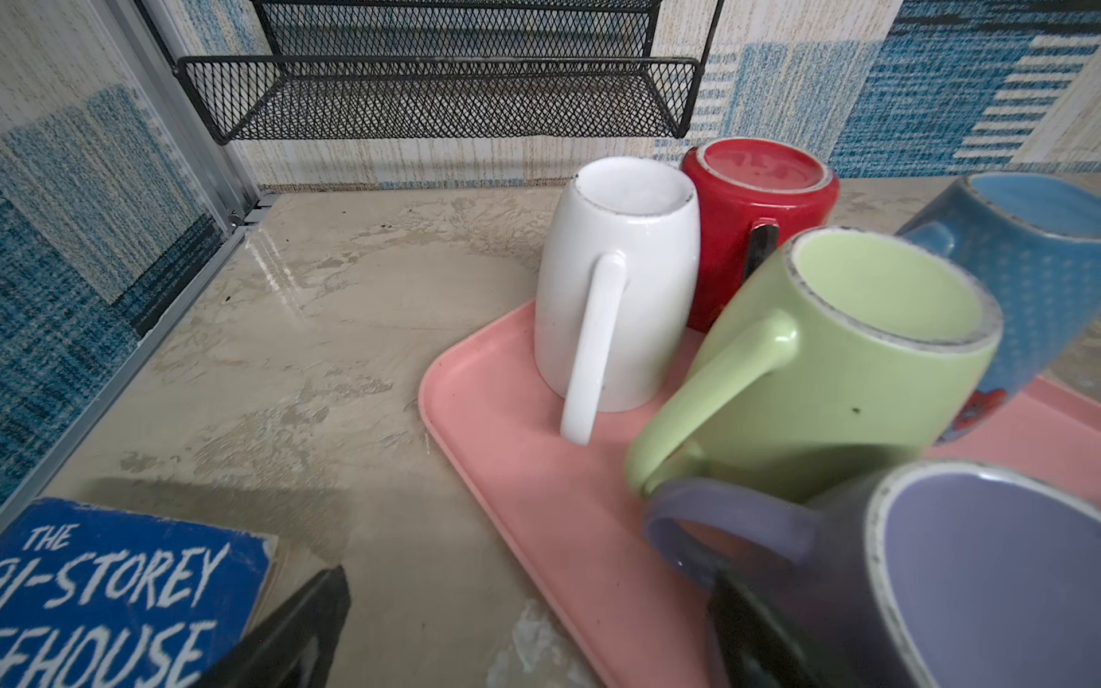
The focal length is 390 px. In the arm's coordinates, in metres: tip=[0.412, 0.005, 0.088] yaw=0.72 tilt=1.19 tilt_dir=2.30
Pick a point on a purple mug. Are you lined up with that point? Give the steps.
Purple mug: at (938, 574)
Spot straight below the gripper: (528, 610)
Offset right in the image ≈ 0.090 m
Offset up in the image ≈ -0.007 m (measured parallel to the ground, though from here the point appears above the landing spot)
Image right, in the arm's axes = (cos(yaw), sin(yaw)) = (cos(0.72), sin(0.72)) = (0.752, 0.659)
Image up, in the arm's axes = (-sin(yaw), cos(yaw)) = (-0.659, 0.752)
Move = offset right × image right + offset up × image up = 0.090 × (0.752, 0.659) + (-0.007) × (-0.659, 0.752) = (0.072, 0.054) m
Target = tip + move = (0.412, 0.005) + (0.072, 0.054) = (0.484, 0.059) m
Distance to move = √(0.072² + 0.054²) = 0.090 m
Lined up (within 0.02 m)? 0.090 ≥ 0.02, so no
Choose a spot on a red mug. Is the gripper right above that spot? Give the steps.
Red mug: at (766, 190)
Spot straight below the gripper: (528, 610)
Offset right in the image ≈ 0.122 m
Offset up in the image ≈ 0.153 m
Image right, in the arm's axes = (cos(yaw), sin(yaw)) = (cos(0.72), sin(0.72)) = (0.752, 0.659)
Image up, in the arm's axes = (-sin(yaw), cos(yaw)) = (-0.659, 0.752)
Move = offset right × image right + offset up × image up = 0.122 × (0.752, 0.659) + 0.153 × (-0.659, 0.752) = (-0.009, 0.195) m
Target = tip + move = (0.412, 0.005) + (-0.009, 0.195) = (0.403, 0.200) m
Distance to move = √((-0.009)² + 0.195²) = 0.195 m
Lined up (within 0.02 m)? 0.195 ≥ 0.02, so no
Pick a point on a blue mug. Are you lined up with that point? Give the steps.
Blue mug: at (984, 221)
Spot straight below the gripper: (528, 610)
Offset right in the image ≈ 0.176 m
Offset up in the image ≈ 0.100 m
Image right, in the arm's axes = (cos(yaw), sin(yaw)) = (cos(0.72), sin(0.72)) = (0.752, 0.659)
Image up, in the arm's axes = (-sin(yaw), cos(yaw)) = (-0.659, 0.752)
Move = offset right × image right + offset up × image up = 0.176 × (0.752, 0.659) + 0.100 × (-0.659, 0.752) = (0.066, 0.191) m
Target = tip + move = (0.412, 0.005) + (0.066, 0.191) = (0.478, 0.196) m
Distance to move = √(0.066² + 0.191²) = 0.202 m
Lined up (within 0.02 m)? 0.202 ≥ 0.02, so no
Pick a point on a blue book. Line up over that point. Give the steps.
Blue book: at (132, 595)
Spot straight below the gripper: (528, 610)
Offset right in the image ≈ -0.135 m
Offset up in the image ≈ 0.001 m
Image right, in the arm's axes = (cos(yaw), sin(yaw)) = (cos(0.72), sin(0.72)) = (0.752, 0.659)
Image up, in the arm's axes = (-sin(yaw), cos(yaw)) = (-0.659, 0.752)
Move = offset right × image right + offset up × image up = -0.135 × (0.752, 0.659) + 0.001 × (-0.659, 0.752) = (-0.102, -0.088) m
Target = tip + move = (0.412, 0.005) + (-0.102, -0.088) = (0.310, -0.083) m
Distance to move = √((-0.102)² + (-0.088)²) = 0.135 m
Lined up to begin with (within 0.02 m)? 0.135 ≥ 0.02, so no
